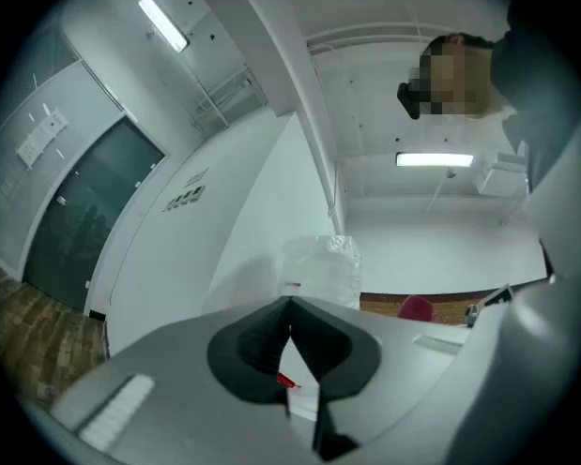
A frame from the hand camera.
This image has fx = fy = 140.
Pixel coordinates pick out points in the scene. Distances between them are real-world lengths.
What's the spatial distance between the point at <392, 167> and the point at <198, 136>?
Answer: Roughly 3.10 metres.
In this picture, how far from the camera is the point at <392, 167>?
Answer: Roughly 1.95 metres.
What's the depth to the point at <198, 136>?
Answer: 1.62 metres.
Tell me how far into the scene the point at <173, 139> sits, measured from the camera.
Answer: That's 1.32 metres.
